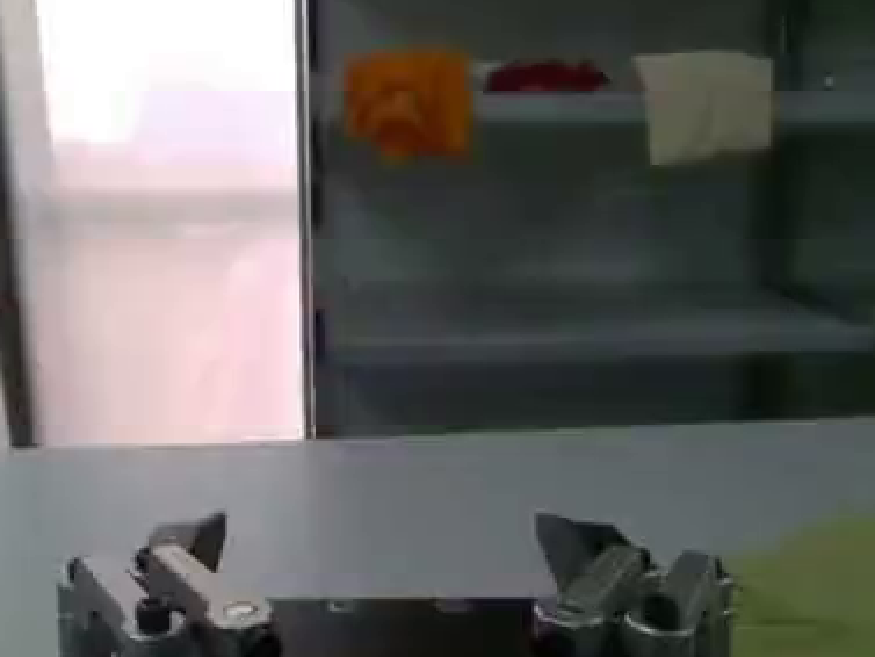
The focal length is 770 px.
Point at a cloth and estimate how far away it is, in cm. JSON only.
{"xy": [709, 89], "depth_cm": 111.7}
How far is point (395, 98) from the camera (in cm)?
107.7
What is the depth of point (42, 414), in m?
1.807
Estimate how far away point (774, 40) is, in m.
1.458
